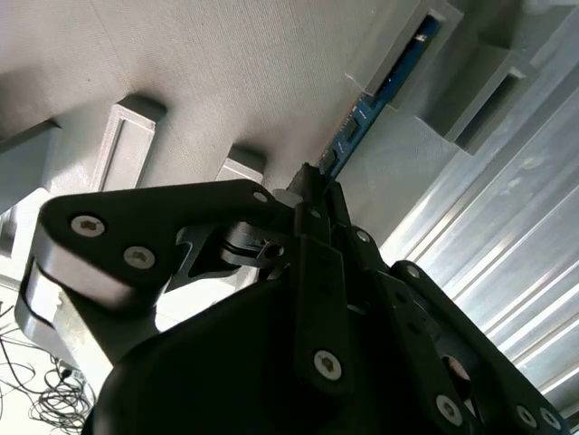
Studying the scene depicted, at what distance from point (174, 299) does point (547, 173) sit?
210mm

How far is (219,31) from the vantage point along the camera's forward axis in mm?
134

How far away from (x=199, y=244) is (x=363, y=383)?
0.186 ft

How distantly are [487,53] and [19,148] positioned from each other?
178mm

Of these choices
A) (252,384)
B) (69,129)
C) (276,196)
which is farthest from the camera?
(69,129)

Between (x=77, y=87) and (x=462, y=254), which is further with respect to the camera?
(x=462, y=254)

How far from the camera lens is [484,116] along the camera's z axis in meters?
0.129

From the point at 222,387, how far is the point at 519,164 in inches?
6.73

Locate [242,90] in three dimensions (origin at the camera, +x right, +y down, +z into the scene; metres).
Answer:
(-0.018, -0.050, 0.145)

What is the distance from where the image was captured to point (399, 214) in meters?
0.178

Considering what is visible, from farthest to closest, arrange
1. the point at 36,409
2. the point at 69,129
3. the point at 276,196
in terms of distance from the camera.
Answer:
the point at 36,409, the point at 69,129, the point at 276,196

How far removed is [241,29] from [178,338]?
4.52 inches

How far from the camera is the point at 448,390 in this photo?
2.90 inches

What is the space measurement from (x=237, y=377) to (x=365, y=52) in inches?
4.85

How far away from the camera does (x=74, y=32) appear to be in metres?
0.134

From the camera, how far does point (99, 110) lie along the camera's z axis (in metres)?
0.149

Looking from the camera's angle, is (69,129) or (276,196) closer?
(276,196)

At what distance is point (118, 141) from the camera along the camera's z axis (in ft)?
0.482

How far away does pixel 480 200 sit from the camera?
179mm

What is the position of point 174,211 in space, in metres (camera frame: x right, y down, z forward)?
(-0.029, -0.001, 0.092)

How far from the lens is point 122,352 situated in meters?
0.066

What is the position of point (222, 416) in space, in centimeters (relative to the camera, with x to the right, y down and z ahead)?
(-1.1, 3.2, 5.7)
